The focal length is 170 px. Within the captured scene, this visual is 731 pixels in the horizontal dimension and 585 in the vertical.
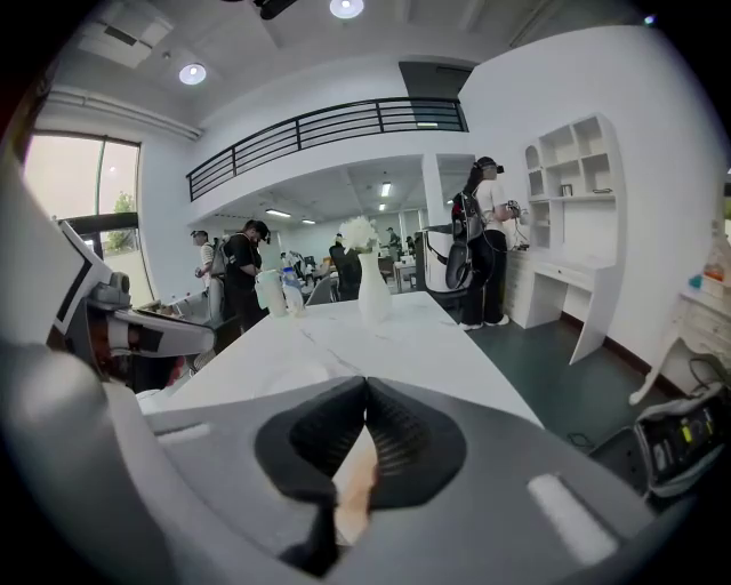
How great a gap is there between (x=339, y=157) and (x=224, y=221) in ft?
12.01

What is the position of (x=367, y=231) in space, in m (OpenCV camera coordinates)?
(0.002, -0.150, 0.415)

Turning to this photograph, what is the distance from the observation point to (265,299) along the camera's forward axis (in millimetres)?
635

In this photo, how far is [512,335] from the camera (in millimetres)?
1338

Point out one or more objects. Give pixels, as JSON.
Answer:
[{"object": "sponge", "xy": [355, 486]}]

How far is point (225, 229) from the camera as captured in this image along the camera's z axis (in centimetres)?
378.2

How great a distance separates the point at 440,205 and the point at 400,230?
7.266 ft

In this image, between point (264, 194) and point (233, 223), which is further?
point (233, 223)

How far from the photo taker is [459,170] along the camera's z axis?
120.53 inches

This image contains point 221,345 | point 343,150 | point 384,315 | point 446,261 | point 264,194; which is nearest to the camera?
point 384,315

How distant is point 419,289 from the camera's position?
2.49 m

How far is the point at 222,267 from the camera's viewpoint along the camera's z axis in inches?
49.30

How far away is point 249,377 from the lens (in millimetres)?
321

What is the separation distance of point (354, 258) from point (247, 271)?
1.19 m

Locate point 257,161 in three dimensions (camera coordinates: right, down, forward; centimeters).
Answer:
(-216.0, -257.3, 258.7)

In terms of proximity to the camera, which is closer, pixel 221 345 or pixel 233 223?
pixel 221 345

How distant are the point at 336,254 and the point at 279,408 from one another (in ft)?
6.76

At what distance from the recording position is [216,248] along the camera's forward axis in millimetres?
1190
